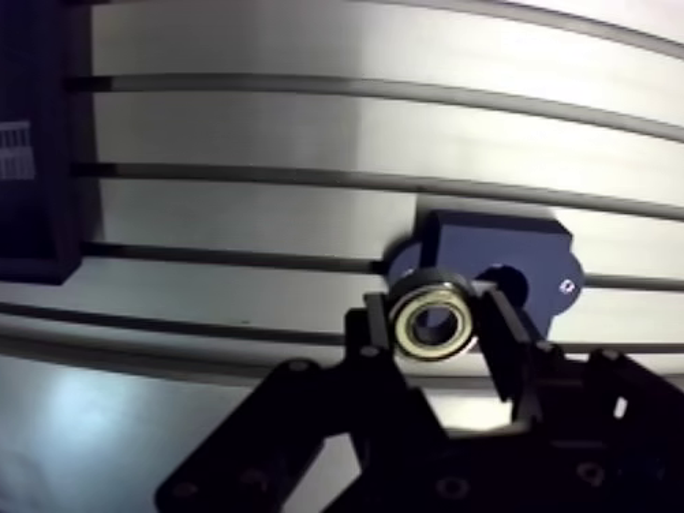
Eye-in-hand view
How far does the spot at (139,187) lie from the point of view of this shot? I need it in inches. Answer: 11.0 in
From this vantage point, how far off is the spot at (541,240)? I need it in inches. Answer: 10.4 in
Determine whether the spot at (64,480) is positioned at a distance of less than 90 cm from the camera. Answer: yes
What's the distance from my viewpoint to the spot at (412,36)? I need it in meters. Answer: 0.246 m
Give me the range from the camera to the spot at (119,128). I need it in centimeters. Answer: 26.5 cm
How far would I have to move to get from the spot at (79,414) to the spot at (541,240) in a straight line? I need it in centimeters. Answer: 32.7 cm
